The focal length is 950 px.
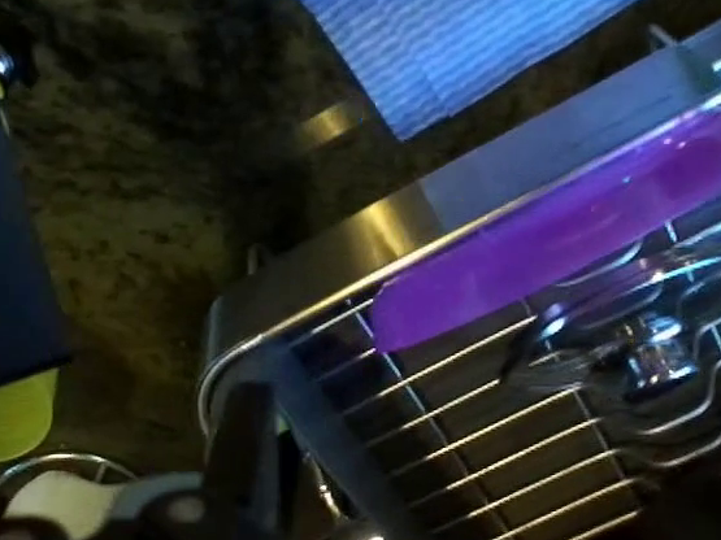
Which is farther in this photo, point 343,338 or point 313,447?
point 343,338

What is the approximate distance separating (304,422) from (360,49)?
199mm

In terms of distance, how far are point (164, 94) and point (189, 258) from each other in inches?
4.00

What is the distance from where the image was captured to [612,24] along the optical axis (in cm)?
52.2

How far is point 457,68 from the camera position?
52.2 centimetres

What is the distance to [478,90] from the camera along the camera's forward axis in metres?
0.53

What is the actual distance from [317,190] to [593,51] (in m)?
0.17

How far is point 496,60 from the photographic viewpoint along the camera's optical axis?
1.712ft

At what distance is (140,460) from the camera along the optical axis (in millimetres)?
642

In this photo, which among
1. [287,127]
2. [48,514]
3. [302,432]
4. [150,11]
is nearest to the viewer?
[302,432]

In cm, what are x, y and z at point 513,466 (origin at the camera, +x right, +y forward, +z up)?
(9.9, 61.2, -12.8)

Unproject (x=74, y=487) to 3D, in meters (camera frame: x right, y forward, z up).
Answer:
(-0.191, 0.626, -0.145)

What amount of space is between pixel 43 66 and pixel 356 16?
0.17 m

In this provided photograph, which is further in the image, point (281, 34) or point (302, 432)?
point (281, 34)

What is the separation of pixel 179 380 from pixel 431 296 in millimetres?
304

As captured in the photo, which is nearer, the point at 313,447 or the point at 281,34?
the point at 313,447

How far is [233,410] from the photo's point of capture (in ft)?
0.47

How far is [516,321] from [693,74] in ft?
0.58

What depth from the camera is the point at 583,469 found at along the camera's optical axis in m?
0.62

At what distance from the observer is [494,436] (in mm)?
599

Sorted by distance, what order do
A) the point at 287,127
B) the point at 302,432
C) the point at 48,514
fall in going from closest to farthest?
the point at 302,432 < the point at 287,127 < the point at 48,514

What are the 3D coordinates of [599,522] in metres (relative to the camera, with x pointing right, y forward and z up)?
(0.162, 0.639, -0.171)

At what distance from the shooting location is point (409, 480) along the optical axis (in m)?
0.61
